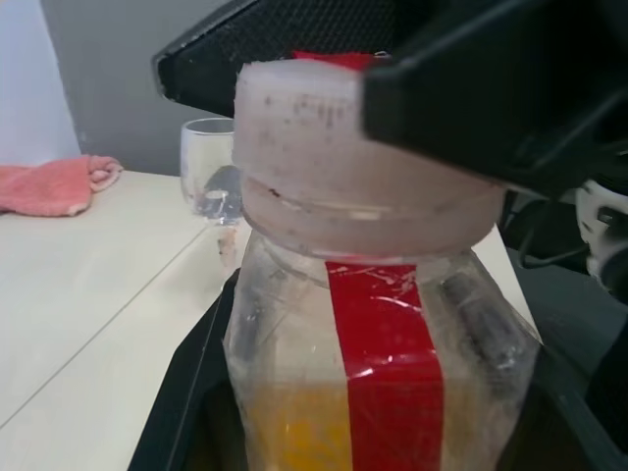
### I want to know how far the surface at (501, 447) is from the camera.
Around 2.5 in

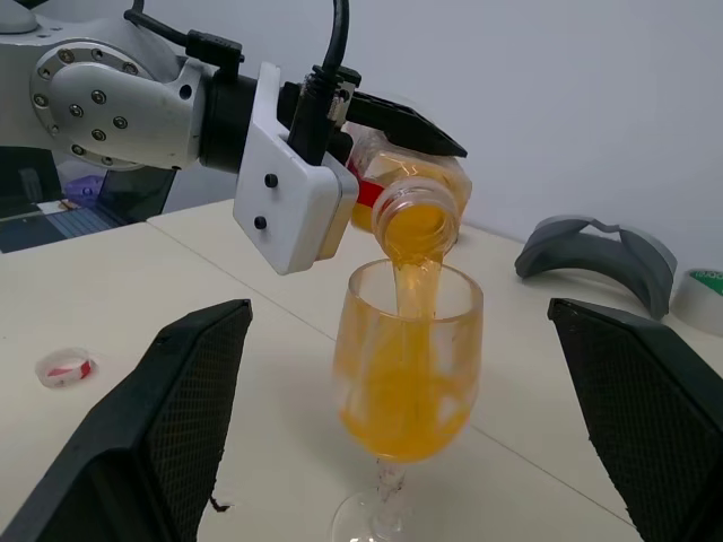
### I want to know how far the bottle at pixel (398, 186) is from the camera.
Around 8.0 in

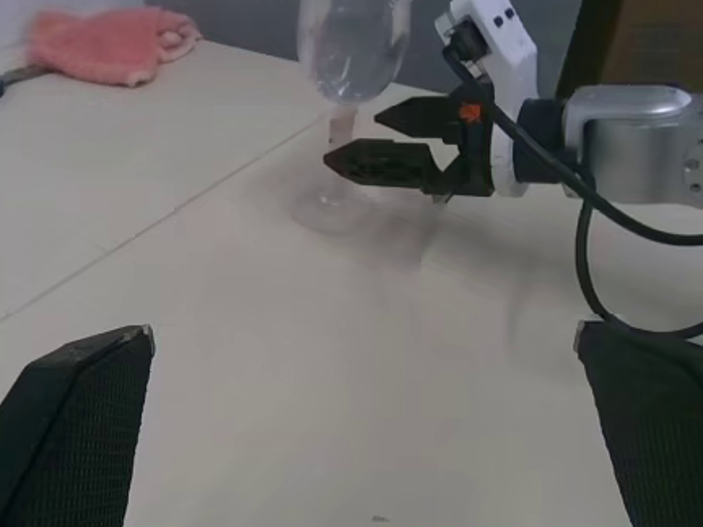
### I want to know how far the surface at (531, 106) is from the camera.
Around 14.1 in

